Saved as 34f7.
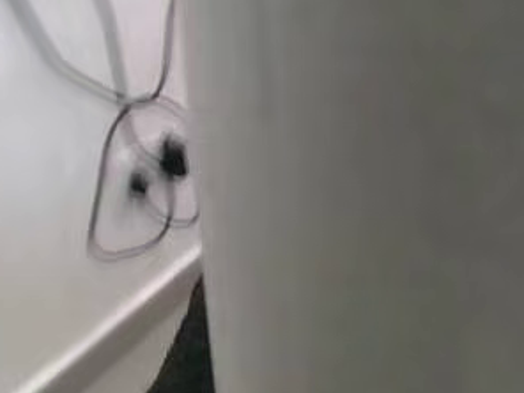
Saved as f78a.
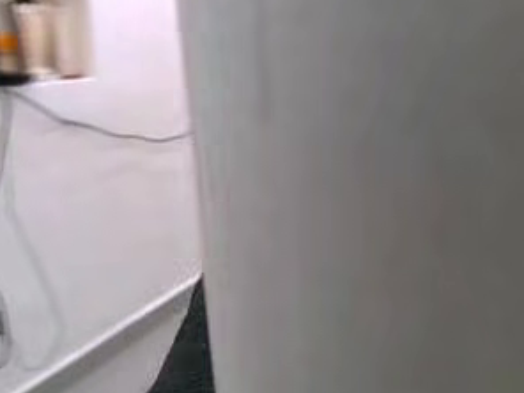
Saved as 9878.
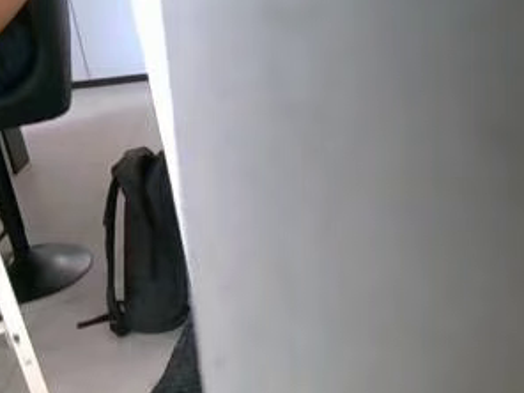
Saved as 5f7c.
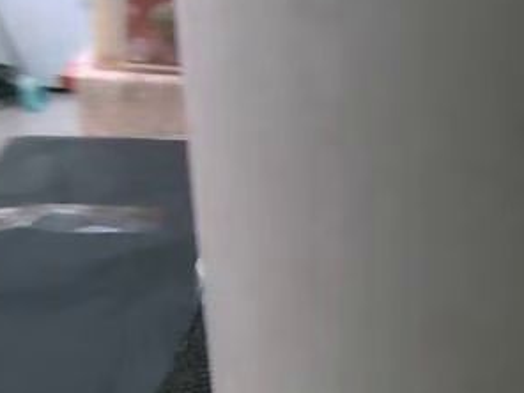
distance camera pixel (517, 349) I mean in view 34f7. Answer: 0.050 m
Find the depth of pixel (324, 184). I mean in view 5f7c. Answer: 0.048 m
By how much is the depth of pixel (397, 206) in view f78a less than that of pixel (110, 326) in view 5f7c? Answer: 0.341 m
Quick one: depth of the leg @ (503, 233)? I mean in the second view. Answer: 0.047 m
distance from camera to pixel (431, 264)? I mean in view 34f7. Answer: 0.050 m
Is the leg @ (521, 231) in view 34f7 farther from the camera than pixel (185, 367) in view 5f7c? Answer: No
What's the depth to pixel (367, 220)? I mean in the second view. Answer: 0.050 m
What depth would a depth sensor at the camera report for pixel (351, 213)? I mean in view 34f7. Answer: 0.051 m
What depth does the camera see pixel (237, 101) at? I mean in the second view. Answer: 0.053 m
